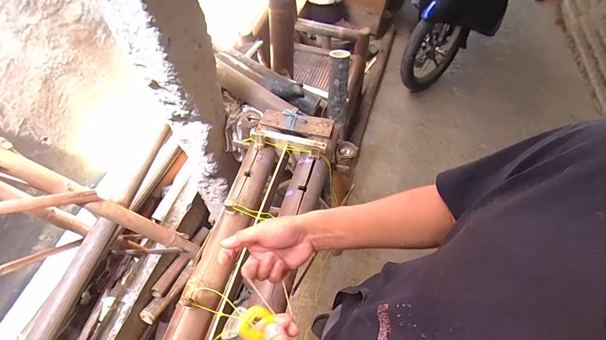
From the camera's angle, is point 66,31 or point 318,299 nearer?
point 66,31

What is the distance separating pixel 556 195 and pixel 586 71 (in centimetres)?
265.9

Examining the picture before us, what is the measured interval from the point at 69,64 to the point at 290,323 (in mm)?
1357

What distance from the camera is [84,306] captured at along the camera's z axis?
1.609 meters

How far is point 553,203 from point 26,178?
1.045 meters

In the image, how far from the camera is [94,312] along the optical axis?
61.59 inches

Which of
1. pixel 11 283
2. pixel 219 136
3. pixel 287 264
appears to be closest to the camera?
pixel 287 264

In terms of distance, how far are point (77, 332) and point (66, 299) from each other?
88.2 centimetres

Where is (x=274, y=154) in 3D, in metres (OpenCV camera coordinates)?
(-0.071, -0.040, 0.756)

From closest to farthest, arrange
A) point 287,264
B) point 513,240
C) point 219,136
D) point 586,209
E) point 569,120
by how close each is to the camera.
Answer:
point 586,209, point 513,240, point 287,264, point 219,136, point 569,120

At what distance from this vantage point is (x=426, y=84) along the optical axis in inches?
90.58

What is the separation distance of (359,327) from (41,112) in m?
1.335

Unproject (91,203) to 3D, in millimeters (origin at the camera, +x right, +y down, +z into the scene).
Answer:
(-626, 99, 893)

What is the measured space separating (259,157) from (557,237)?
58.1 centimetres

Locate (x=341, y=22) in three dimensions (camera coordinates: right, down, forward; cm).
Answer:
(29.3, -112.4, 229.9)

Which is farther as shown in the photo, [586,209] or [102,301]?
[102,301]

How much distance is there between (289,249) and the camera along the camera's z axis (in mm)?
431

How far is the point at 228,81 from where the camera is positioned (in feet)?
3.283

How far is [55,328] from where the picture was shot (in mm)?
854

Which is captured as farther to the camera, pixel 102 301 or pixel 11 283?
pixel 102 301

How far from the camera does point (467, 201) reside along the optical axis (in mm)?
418

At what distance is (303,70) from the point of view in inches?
72.97

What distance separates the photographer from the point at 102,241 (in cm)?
95.1
